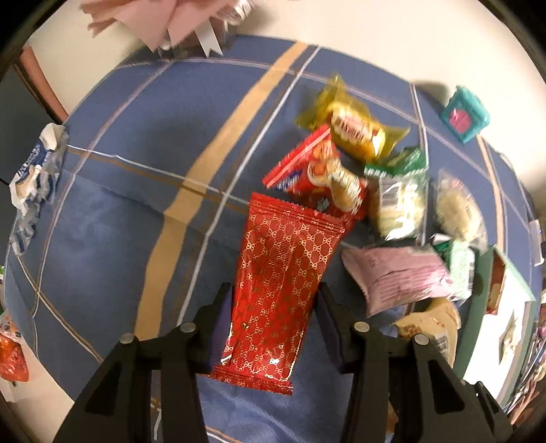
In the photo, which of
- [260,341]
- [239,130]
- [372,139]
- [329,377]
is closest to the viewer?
[260,341]

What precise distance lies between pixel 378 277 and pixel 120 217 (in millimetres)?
231

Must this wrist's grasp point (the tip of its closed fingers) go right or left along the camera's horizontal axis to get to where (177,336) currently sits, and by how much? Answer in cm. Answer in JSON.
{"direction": "left", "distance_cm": 3.7}

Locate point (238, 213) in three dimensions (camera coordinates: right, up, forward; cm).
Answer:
(-2.8, 1.7, 17.4)

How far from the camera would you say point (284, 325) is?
0.108 meters

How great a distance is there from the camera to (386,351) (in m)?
0.058

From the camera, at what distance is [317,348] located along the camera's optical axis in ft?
0.483

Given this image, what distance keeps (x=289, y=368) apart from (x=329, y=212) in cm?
11.5

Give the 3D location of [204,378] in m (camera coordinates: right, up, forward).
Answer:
(-0.055, -0.117, 0.135)

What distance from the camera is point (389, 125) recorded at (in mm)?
216

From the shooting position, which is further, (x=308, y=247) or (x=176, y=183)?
(x=176, y=183)

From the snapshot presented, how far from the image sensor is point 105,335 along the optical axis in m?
0.135

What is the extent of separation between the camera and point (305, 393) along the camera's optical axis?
5.32 inches

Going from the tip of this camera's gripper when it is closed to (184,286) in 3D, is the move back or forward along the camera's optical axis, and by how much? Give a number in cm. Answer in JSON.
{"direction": "forward", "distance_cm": 2.4}

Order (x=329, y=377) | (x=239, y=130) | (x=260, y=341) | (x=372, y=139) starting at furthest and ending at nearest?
(x=239, y=130) > (x=372, y=139) > (x=329, y=377) > (x=260, y=341)

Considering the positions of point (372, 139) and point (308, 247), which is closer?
point (308, 247)

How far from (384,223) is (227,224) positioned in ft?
0.423

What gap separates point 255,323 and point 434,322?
0.364 feet

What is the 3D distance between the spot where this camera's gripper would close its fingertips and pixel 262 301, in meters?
0.021

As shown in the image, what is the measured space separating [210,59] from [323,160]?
292 mm

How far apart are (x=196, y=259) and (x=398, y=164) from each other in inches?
7.70

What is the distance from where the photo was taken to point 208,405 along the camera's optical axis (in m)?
0.127

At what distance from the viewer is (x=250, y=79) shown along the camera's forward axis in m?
0.228

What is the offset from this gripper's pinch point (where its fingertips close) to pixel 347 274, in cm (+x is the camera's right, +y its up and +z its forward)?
(6.3, 0.1, 3.5)

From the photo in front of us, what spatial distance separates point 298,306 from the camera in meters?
0.110

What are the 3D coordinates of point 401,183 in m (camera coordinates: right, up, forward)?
(0.102, 0.040, 0.139)

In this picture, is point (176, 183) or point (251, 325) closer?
point (251, 325)
